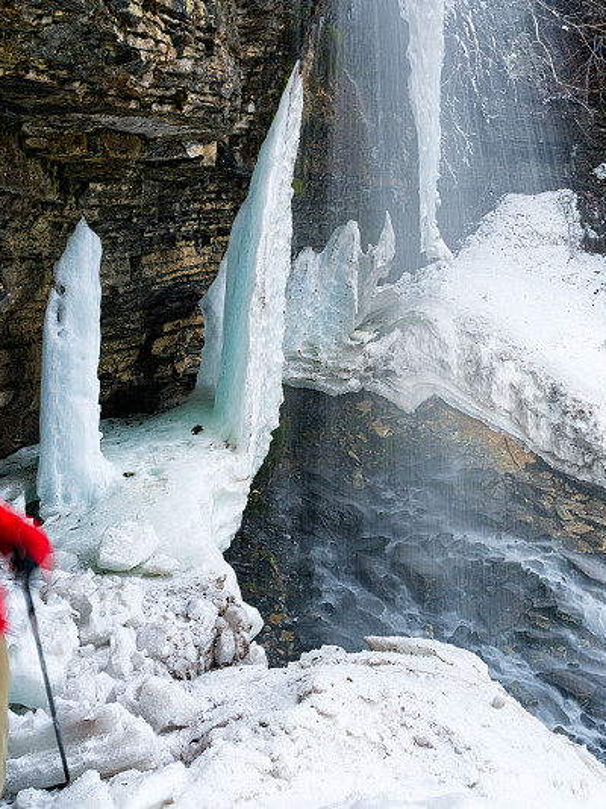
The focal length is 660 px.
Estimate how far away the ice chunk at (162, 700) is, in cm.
327.0
